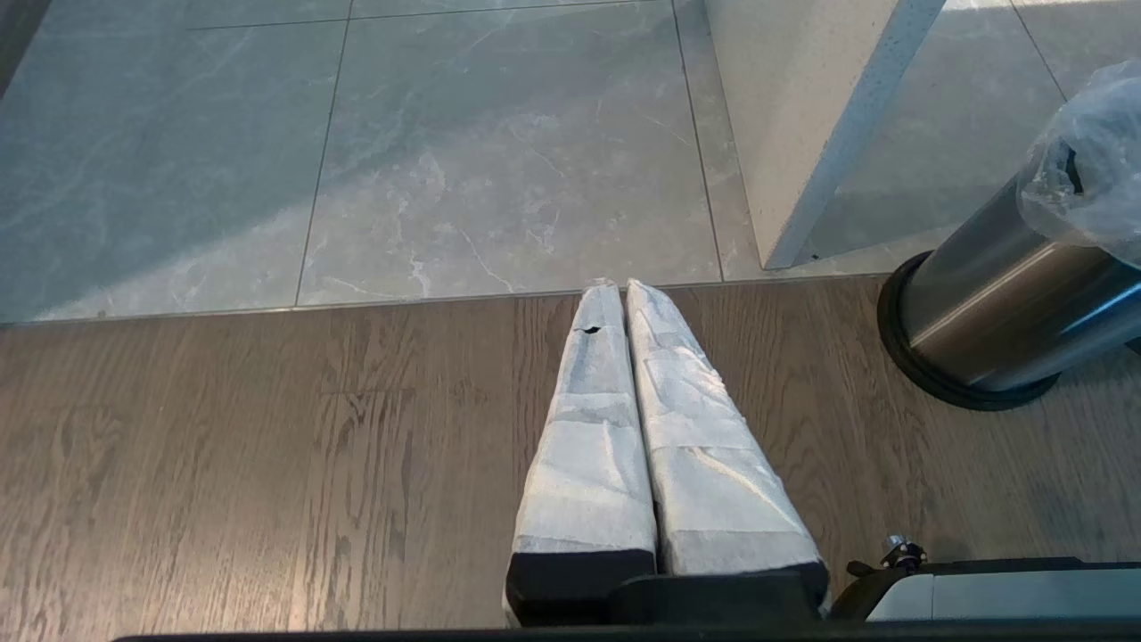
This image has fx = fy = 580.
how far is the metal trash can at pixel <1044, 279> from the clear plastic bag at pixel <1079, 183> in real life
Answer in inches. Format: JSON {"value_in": 3.6}
